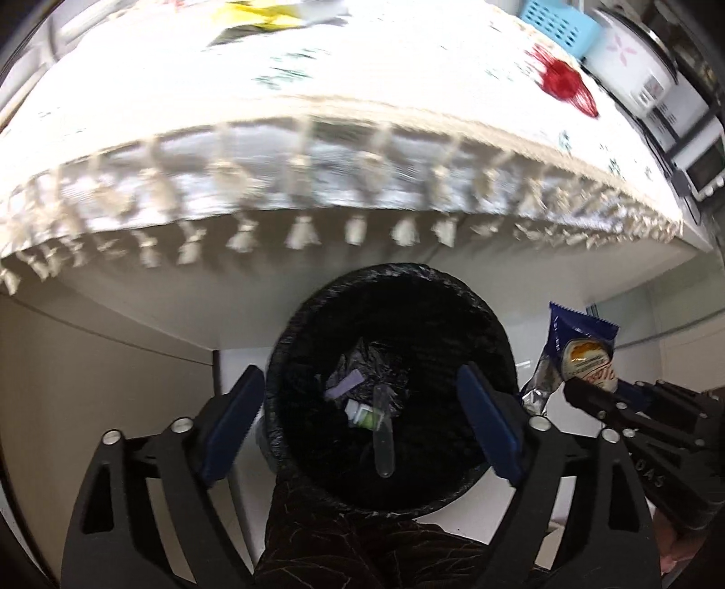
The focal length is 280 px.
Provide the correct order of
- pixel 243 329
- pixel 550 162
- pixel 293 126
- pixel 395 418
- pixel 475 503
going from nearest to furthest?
pixel 293 126, pixel 550 162, pixel 395 418, pixel 243 329, pixel 475 503

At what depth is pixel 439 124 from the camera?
0.092m

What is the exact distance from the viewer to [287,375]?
26.0 cm

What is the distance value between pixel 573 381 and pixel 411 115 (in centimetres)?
17.6

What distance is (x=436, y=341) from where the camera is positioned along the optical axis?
403 mm

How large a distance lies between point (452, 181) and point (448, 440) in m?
0.339

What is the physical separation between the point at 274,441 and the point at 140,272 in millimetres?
212

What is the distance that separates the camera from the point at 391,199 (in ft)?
0.436

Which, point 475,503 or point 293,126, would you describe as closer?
point 293,126

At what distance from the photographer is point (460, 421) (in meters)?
0.343

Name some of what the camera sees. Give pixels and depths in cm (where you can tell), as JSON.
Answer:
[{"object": "black-lined trash bin", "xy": [390, 376], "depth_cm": 50.4}, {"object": "tasselled tablecloth", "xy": [317, 171], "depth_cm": 10.7}, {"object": "clear spoon", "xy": [383, 442]}]

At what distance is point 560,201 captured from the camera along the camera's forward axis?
135 millimetres

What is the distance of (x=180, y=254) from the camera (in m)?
0.137

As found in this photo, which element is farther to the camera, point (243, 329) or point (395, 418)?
point (243, 329)

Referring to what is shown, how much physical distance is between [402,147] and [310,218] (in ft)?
0.209

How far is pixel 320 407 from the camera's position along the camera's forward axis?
0.398 m

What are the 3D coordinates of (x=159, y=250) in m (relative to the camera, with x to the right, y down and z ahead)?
(-0.115, -0.025, 0.127)

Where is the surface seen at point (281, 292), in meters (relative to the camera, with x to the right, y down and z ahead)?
(-0.100, -0.002, 0.338)
